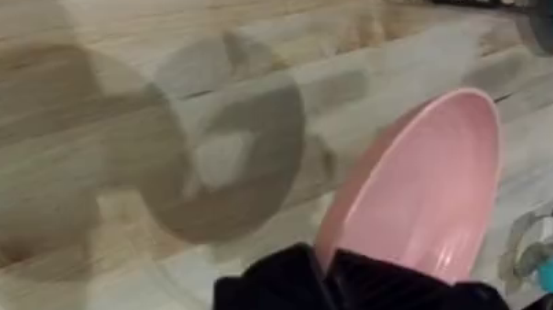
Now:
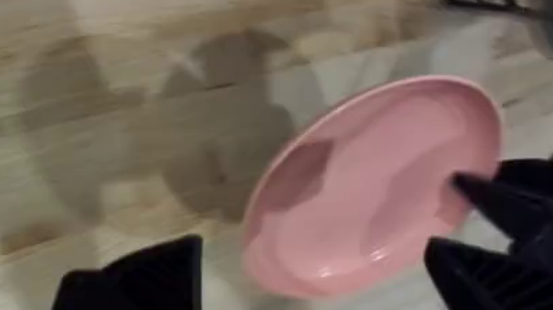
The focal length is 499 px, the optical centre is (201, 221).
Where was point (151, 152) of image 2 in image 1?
[130, 164]
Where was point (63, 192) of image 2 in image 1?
[40, 208]
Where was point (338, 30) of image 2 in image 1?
[320, 33]
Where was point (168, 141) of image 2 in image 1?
[147, 152]
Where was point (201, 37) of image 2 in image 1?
[177, 44]
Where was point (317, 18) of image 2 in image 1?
[298, 21]
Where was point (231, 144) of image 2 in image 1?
[213, 153]
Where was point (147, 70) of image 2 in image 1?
[123, 80]
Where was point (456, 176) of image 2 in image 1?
moved
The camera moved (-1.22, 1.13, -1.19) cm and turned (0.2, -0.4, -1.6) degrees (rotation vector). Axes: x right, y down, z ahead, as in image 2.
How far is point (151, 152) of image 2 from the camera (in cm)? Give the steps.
Same point in image 1: (130, 164)
Lens distortion: small
Without the rotation = (130, 164) rotated by (-0.2, 0.4, 1.6) degrees = (135, 164)
Disparity in x = 135 − 151 = -16 px
Pixels from centre = 135 − 201 = -66 px
Depth = (focal length × move right − pixels from centre × move ahead) ÷ disparity = (499 × (-1.22) − (-66) × (-1.19)) ÷ (-16) = (-608.78 − 78.54) ÷ (-16) = -687.32 ÷ (-16) = 43.0 cm
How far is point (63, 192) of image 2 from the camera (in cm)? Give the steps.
Same point in image 1: (40, 208)
Lens distortion: small
Without the rotation = (40, 208) rotated by (-0.2, 0.4, 1.6) degrees = (44, 205)
Disparity in x = 44 − 63 = -19 px
Pixels from centre = 44 − 201 = -157 px
Depth = (focal length × move right − pixels from centre × move ahead) ÷ disparity = (499 × (-1.22) − (-157) × (-1.19)) ÷ (-19) = (-608.78 − 186.83) ÷ (-19) = -795.61 ÷ (-19) = 41.9 cm
